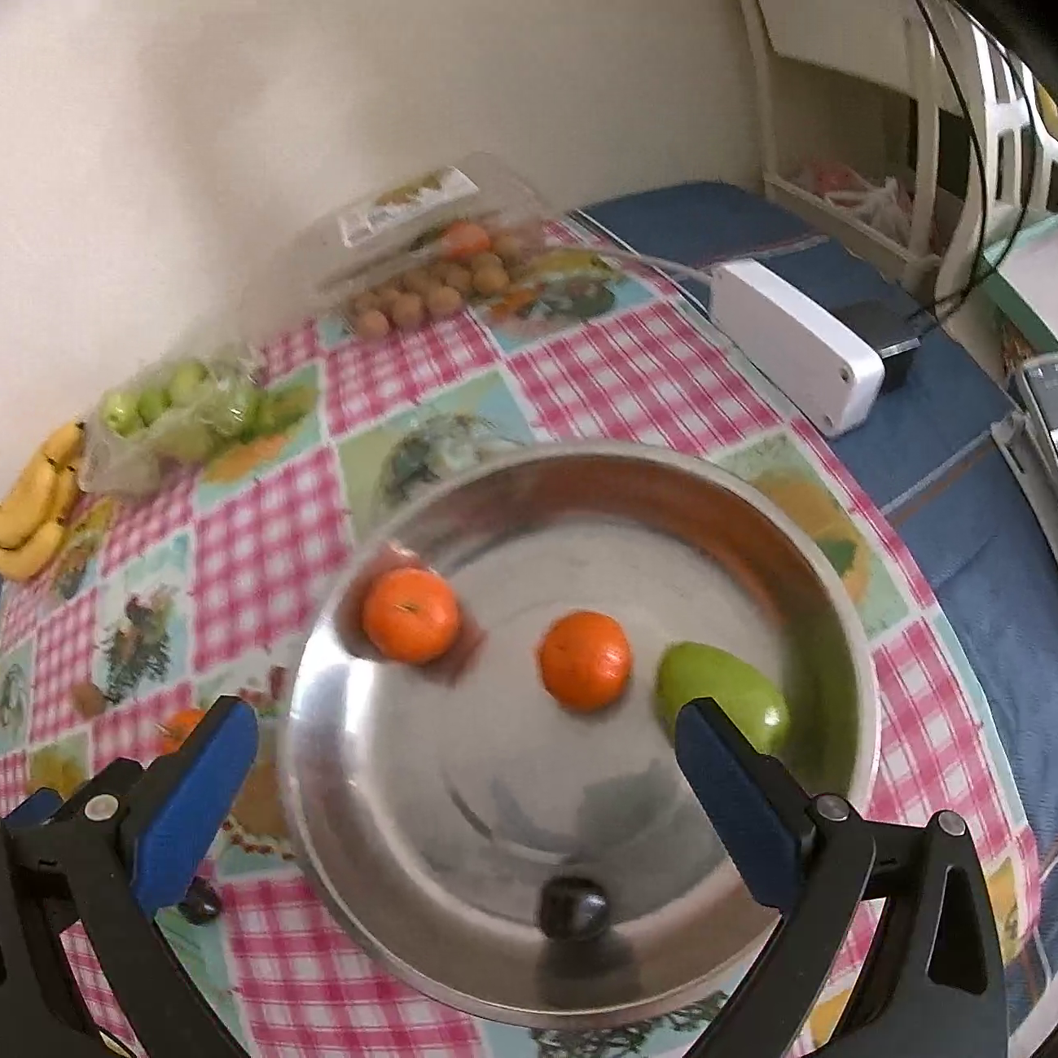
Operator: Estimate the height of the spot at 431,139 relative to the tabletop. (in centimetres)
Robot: 11.0 cm
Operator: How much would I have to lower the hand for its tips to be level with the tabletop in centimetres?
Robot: 7.6 cm
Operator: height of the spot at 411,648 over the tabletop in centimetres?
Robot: 2.4 cm
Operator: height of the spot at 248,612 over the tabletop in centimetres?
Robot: 0.0 cm
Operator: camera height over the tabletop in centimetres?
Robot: 20.1 cm
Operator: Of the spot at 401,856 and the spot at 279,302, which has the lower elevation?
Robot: the spot at 401,856
